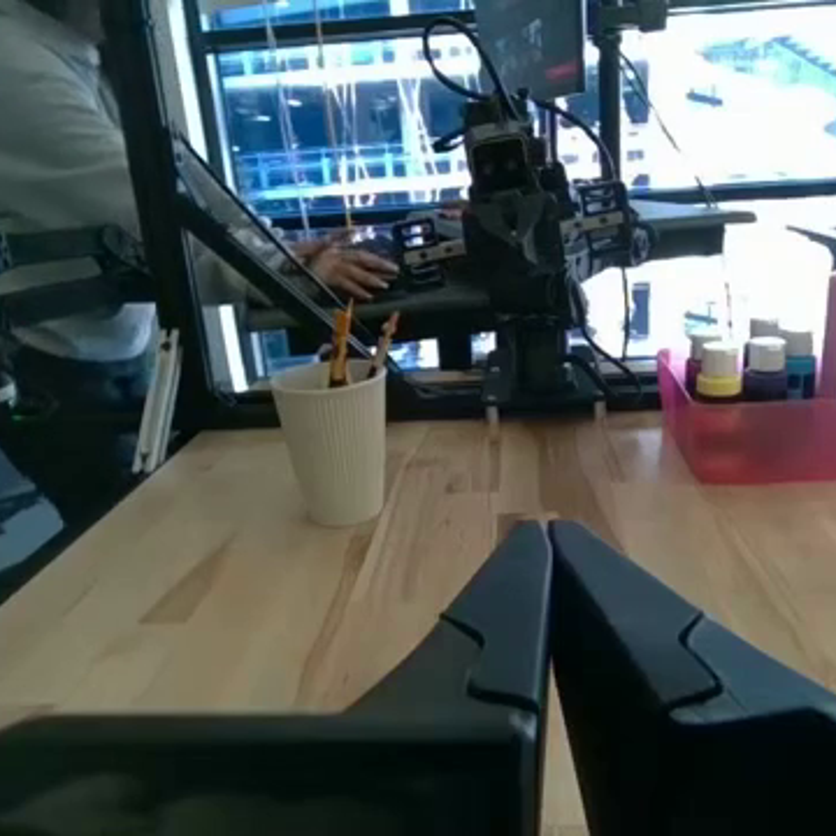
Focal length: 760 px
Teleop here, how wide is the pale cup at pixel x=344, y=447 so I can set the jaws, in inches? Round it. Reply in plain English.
3in

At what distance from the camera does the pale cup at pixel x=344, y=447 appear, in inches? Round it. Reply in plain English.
About 21in from the camera.

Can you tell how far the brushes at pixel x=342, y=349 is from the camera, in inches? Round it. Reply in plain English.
I'd say 21in.

